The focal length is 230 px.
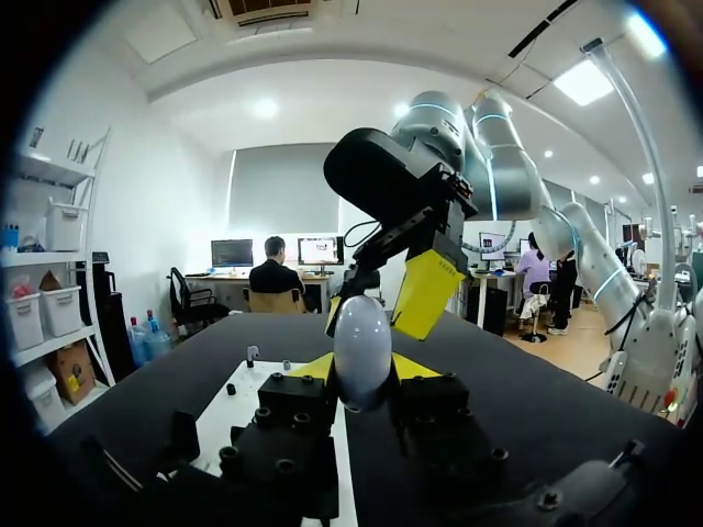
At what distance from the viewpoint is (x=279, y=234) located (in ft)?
9.207

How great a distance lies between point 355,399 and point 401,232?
0.138 meters

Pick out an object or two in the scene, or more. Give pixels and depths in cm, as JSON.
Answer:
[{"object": "pale lavender oval earbud case", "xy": [363, 345], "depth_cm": 9.3}]

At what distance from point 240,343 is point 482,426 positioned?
0.434 meters

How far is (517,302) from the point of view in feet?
9.177

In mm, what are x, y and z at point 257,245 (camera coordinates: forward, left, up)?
(2779, 1359, 294)

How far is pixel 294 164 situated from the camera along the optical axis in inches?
109.49

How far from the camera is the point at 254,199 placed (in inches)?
108.17

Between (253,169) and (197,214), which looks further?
(253,169)

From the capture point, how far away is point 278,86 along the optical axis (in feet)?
5.147

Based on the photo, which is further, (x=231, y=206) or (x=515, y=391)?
(x=231, y=206)

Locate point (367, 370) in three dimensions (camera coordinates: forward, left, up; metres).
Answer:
(0.092, -0.002, -0.043)

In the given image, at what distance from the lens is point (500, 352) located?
339 millimetres

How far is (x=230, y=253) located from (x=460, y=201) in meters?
2.971

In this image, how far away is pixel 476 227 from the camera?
293.6 centimetres

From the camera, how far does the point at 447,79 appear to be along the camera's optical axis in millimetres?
1485

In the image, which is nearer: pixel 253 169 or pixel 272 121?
pixel 272 121

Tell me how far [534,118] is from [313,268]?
10.593ft
